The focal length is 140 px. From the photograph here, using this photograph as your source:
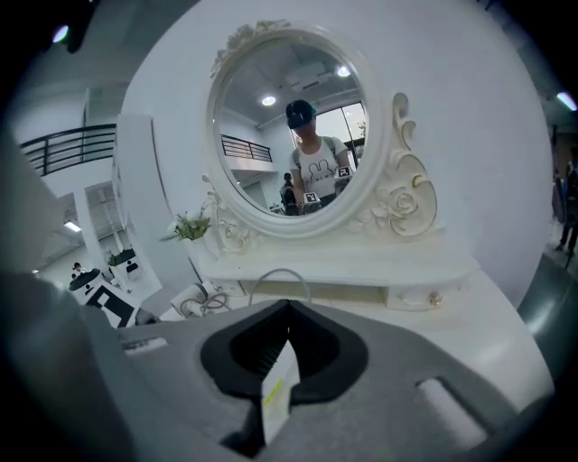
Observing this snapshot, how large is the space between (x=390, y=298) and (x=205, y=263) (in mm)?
611

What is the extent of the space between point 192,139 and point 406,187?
73.5cm

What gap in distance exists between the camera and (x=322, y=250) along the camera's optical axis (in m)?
0.357

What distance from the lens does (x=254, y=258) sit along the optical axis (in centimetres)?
43.5

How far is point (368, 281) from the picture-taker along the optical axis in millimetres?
214

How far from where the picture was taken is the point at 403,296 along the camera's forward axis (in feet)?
0.652

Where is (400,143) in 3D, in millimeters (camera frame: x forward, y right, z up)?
(204, 225, 180)

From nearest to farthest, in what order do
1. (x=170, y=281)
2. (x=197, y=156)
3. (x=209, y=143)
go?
(x=209, y=143) < (x=197, y=156) < (x=170, y=281)

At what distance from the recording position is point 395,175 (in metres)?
0.233

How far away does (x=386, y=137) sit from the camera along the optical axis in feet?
0.688

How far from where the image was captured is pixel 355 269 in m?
0.254

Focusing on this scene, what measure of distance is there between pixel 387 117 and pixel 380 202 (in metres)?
0.182

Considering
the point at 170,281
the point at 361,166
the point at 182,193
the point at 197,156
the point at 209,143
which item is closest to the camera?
the point at 361,166

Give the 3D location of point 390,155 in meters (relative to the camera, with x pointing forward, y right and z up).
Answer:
(0.222, 0.206, 0.154)

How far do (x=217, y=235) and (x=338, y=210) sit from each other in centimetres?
48.6

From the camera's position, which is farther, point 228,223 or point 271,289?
point 228,223

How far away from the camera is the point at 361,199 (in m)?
0.277

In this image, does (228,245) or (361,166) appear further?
(228,245)

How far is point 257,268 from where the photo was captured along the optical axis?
36.7cm

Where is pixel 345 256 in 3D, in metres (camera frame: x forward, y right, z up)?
(0.309, 0.132, -0.062)

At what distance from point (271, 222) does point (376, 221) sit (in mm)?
272

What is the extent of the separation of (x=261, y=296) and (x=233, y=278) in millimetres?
101
